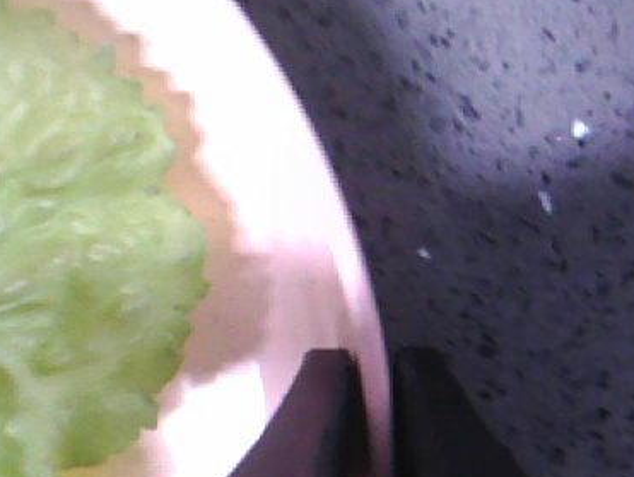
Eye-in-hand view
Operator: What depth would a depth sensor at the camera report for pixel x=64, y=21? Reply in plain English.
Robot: 13.9 cm or so.
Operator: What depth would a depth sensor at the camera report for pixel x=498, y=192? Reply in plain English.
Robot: 13.1 cm or so.
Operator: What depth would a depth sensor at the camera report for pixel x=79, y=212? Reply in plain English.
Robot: 13.7 cm or so.
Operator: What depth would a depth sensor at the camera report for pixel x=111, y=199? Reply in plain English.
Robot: 13.7 cm or so.
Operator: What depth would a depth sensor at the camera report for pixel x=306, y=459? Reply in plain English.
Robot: 8.8 cm or so.
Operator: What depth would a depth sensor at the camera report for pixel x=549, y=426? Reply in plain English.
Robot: 13.3 cm or so.
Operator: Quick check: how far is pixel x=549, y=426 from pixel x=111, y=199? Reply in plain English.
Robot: Just about 7.8 cm.
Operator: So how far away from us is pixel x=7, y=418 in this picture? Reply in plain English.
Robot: I'd say 13.6 cm.
